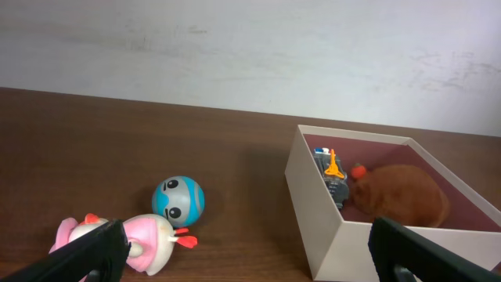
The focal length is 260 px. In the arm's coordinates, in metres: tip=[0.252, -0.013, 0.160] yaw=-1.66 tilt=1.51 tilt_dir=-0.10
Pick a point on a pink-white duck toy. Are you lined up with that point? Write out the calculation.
Pink-white duck toy: pixel (150, 232)
Going straight down, the gripper lands: below the picture
Offset right in the picture: about -0.074 m
Offset up in the picture: about 0.096 m
Picture right, in the arm's axes = (cos(yaw), sin(yaw)) = (cos(-1.66), sin(-1.66)) = (-0.089, -0.996)
Picture up, in the arm's axes = (-sin(yaw), cos(yaw)) = (0.996, -0.089)
Move = offset right * picture right + offset up * picture up = -0.074 * (-0.089, -0.996) + 0.096 * (0.996, -0.089) = (0.102, 0.065) m
New position = tip + move = (0.252, -0.013) + (0.102, 0.065) = (0.354, 0.052) m
Length of the move = sqrt(0.102^2 + 0.065^2) = 0.121 m
Lined up (within 0.02 m)? 0.121 >= 0.02, so no
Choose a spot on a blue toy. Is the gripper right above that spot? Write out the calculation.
Blue toy: pixel (178, 202)
Going straight down, the gripper lands: below the picture
Offset right in the picture: about -0.059 m
Offset up in the picture: about 0.137 m
Picture right, in the arm's axes = (cos(yaw), sin(yaw)) = (cos(-1.66), sin(-1.66)) = (-0.089, -0.996)
Picture up, in the arm's axes = (-sin(yaw), cos(yaw)) = (0.996, -0.089)
Move = offset right * picture right + offset up * picture up = -0.059 * (-0.089, -0.996) + 0.137 * (0.996, -0.089) = (0.142, 0.047) m
New position = tip + move = (0.252, -0.013) + (0.142, 0.047) = (0.394, 0.034) m
Length of the move = sqrt(0.142^2 + 0.047^2) = 0.150 m
Lined up (within 0.02 m)? 0.150 >= 0.02, so no
